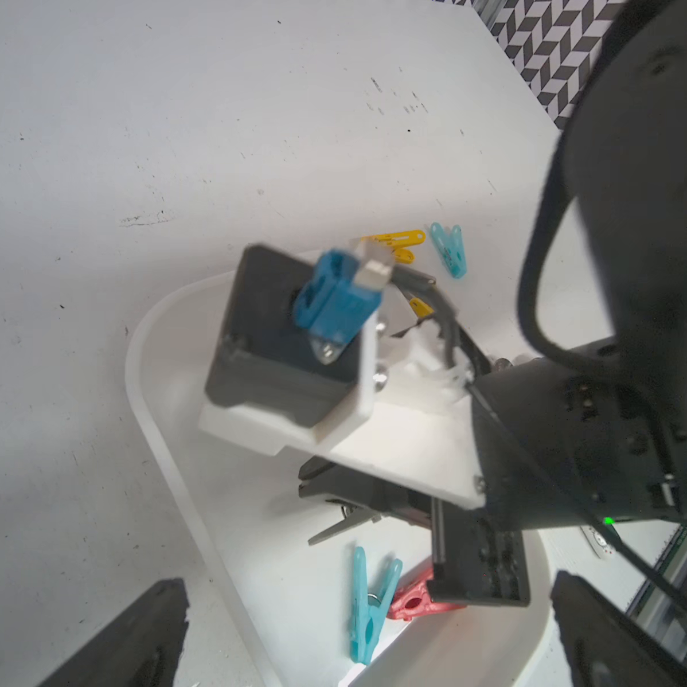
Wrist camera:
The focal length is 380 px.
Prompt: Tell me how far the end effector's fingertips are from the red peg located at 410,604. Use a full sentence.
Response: From the fingertips, the distance to the red peg located at 410,604 comes to 186mm.

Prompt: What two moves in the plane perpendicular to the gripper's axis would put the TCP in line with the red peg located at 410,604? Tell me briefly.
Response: Shift 42mm right and 155mm down.

